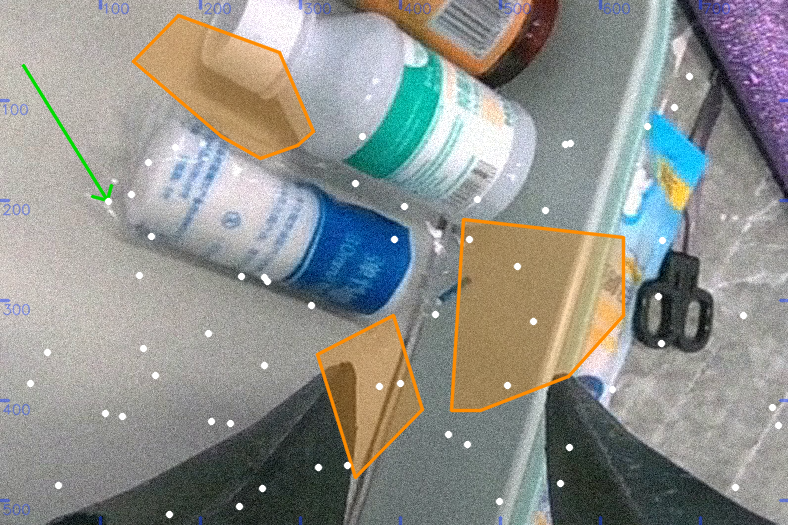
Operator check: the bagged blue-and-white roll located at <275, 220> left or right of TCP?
Left
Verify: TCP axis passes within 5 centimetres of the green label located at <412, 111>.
Yes
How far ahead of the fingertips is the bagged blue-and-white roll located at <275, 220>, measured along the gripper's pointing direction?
7.1 centimetres
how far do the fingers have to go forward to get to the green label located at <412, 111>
10.1 centimetres
